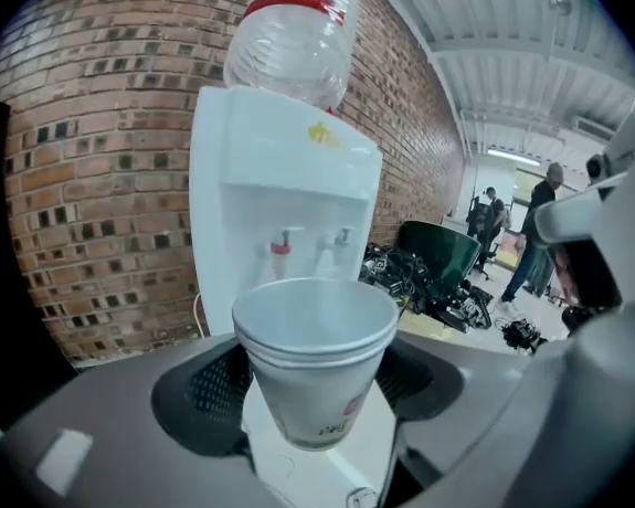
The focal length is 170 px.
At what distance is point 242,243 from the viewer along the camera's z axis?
0.173 metres

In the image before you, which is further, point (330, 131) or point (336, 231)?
point (336, 231)

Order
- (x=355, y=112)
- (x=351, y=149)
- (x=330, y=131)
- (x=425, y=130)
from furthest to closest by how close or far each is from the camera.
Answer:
(x=425, y=130) → (x=355, y=112) → (x=351, y=149) → (x=330, y=131)

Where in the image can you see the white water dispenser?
[283,183]

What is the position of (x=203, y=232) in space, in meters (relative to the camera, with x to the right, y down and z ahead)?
(-0.111, -0.021, 0.144)

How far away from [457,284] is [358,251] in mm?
1471

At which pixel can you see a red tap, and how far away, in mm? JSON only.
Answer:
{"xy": [286, 245], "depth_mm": 189}

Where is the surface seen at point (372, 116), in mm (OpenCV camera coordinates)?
(302, -757, 740)

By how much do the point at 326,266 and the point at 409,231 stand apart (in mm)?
1296

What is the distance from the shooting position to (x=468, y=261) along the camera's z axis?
1.035 metres

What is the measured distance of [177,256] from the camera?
1.451ft

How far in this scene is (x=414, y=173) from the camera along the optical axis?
1.259 metres

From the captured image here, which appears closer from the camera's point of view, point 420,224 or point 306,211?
point 306,211

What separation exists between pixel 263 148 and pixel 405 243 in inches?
57.95

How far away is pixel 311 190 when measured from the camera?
20.2cm

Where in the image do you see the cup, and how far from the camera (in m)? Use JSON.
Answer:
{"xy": [314, 353], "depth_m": 0.045}

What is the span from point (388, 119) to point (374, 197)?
3.134ft

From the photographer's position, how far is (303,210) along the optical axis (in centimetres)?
20.5

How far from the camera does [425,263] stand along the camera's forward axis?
125.4cm

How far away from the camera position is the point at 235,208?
0.508 feet
